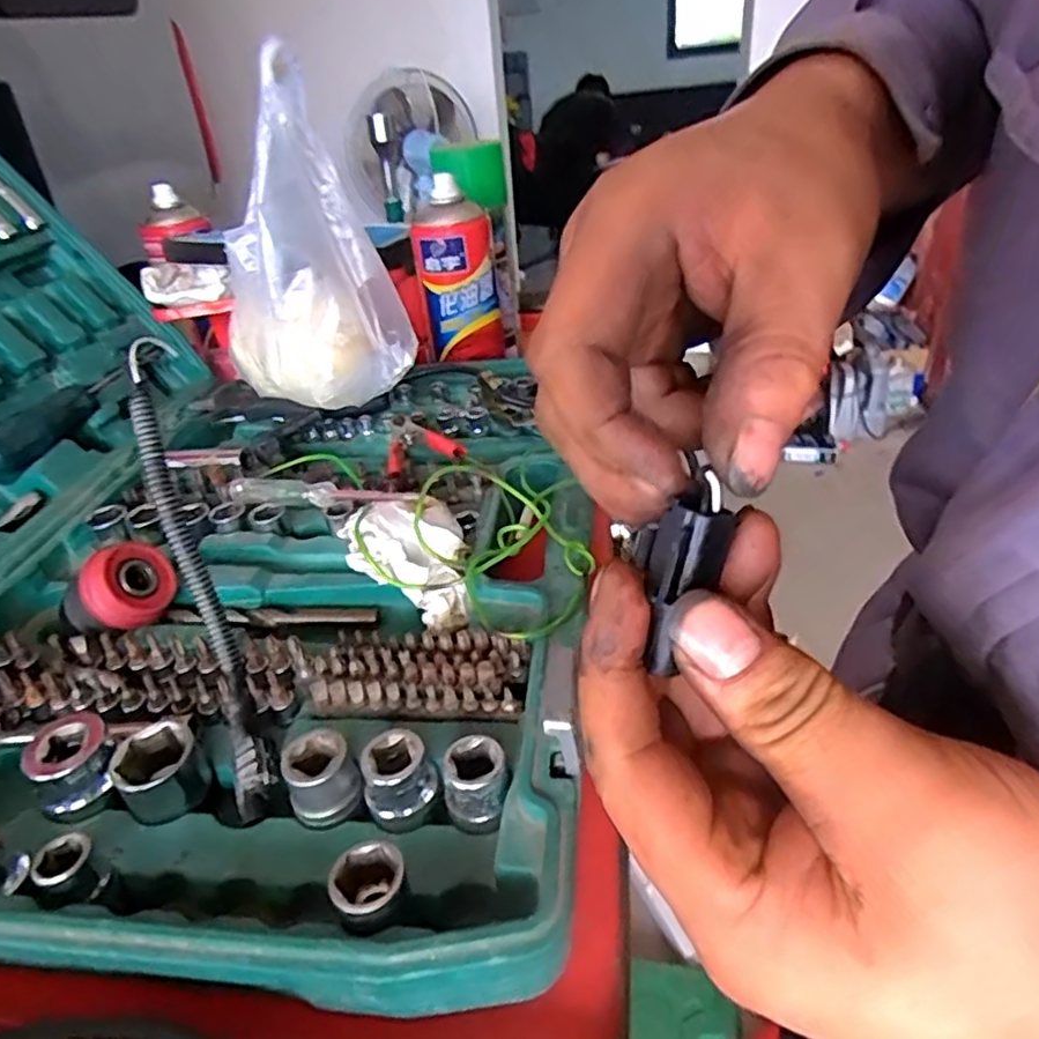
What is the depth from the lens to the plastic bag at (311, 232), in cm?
48.2
